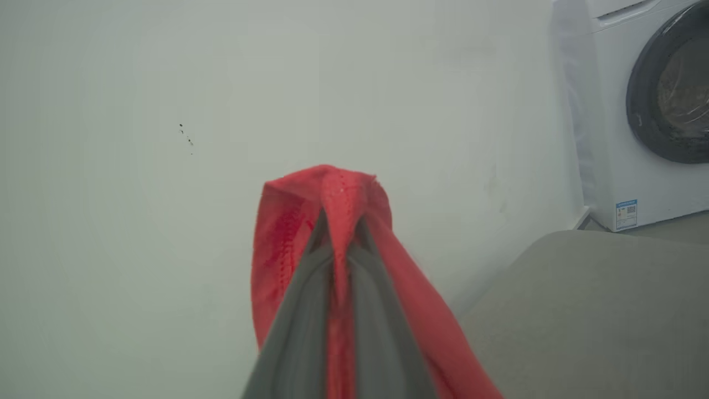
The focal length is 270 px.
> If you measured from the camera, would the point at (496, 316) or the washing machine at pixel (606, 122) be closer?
the point at (496, 316)
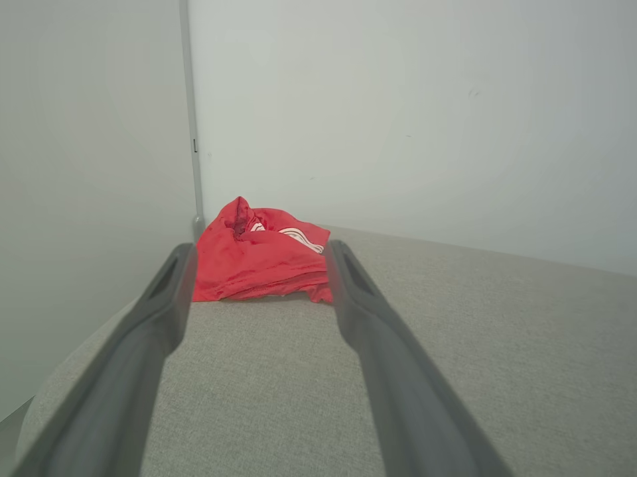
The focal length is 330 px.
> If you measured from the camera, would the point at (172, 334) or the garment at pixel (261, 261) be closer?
the point at (172, 334)
